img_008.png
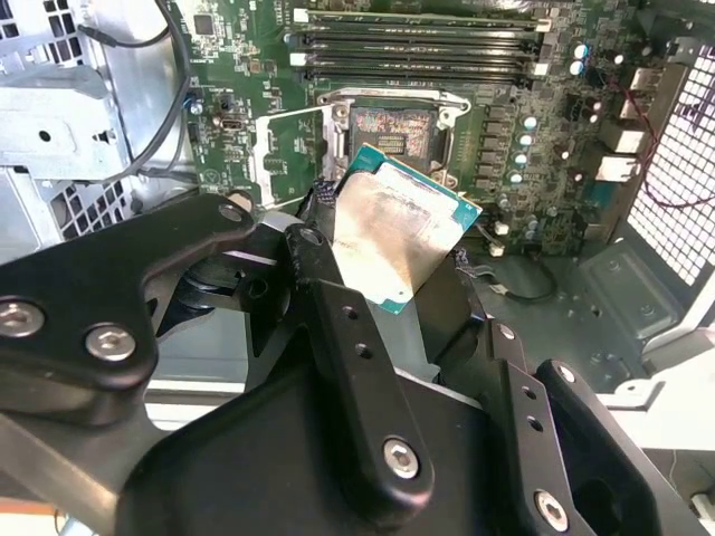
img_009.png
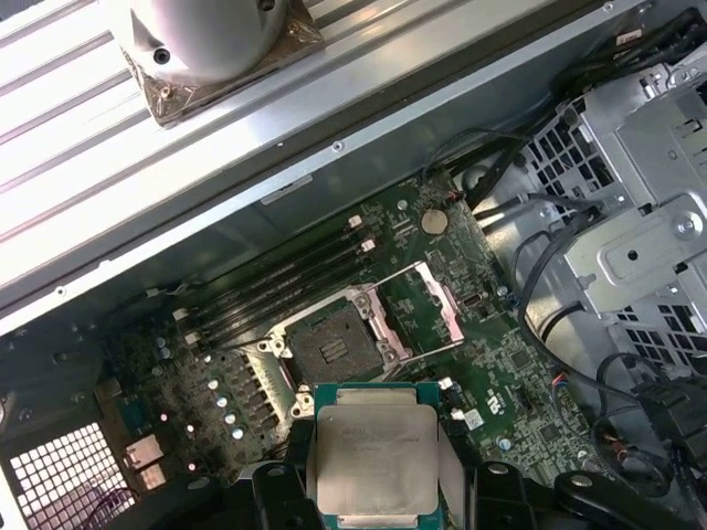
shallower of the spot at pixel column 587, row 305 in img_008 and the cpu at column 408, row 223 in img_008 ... the cpu at column 408, row 223 in img_008
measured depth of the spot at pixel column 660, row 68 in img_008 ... 0.27 meters
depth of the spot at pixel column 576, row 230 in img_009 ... 0.27 meters
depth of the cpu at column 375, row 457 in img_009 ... 0.15 meters
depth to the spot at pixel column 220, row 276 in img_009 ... 0.34 meters
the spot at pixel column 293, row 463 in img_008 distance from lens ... 0.06 meters
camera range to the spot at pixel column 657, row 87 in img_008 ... 0.27 meters
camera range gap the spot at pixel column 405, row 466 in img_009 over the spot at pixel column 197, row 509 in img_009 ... 0.06 meters
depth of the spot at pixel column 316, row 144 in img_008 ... 0.31 meters
